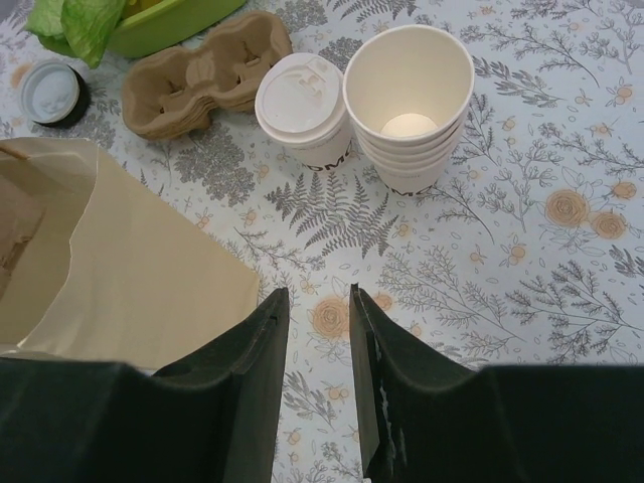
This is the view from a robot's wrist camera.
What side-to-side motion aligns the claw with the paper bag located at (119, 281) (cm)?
Approximately 12 cm to the left.

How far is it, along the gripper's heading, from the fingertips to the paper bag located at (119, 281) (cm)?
Looks like 5 cm.

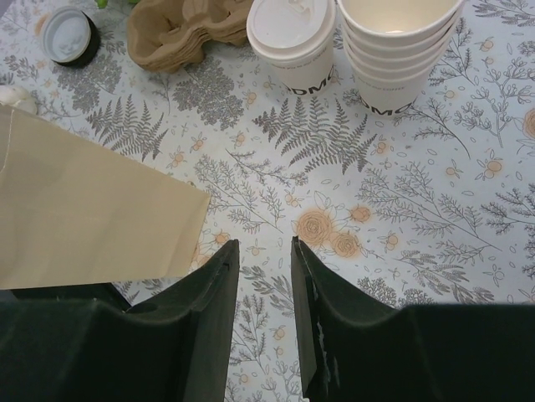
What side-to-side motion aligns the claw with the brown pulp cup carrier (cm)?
Approximately 14 cm to the left.

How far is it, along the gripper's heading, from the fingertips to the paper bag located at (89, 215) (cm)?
Looks like 8 cm.

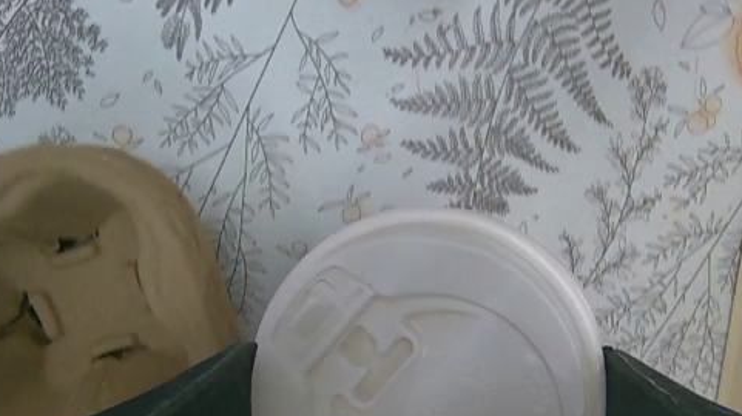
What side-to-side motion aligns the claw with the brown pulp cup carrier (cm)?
Approximately 13 cm to the left.

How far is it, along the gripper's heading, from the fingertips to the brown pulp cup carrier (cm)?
Looks like 6 cm.

